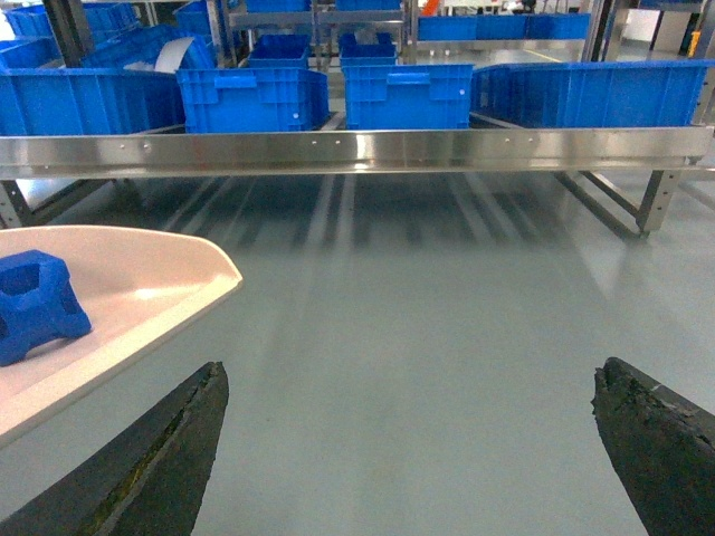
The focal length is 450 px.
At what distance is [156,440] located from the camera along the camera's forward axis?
0.074 metres

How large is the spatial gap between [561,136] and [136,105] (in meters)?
1.091

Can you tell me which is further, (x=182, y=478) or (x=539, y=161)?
(x=539, y=161)

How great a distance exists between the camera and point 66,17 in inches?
60.24

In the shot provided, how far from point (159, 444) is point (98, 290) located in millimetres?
263

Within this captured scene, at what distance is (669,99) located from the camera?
1055mm

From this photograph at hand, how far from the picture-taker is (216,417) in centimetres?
9.4

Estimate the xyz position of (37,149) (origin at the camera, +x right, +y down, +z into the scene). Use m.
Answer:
(-0.779, -0.306, 1.051)

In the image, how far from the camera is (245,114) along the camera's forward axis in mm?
1159

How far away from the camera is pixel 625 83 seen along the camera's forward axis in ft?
3.446

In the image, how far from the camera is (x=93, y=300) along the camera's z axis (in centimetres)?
28.9

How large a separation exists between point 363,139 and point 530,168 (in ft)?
1.342

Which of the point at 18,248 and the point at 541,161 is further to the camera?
the point at 541,161

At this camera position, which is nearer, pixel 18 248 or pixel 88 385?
pixel 88 385

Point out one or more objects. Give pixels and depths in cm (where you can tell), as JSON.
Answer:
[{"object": "rail", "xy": [359, 150]}, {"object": "tray", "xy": [134, 297], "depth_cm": 29.2}]

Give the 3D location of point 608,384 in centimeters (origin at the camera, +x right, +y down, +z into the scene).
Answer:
(5.1, 2.2, 9.2)

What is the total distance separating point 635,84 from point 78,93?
131.0 centimetres

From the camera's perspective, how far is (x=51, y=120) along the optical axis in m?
1.066
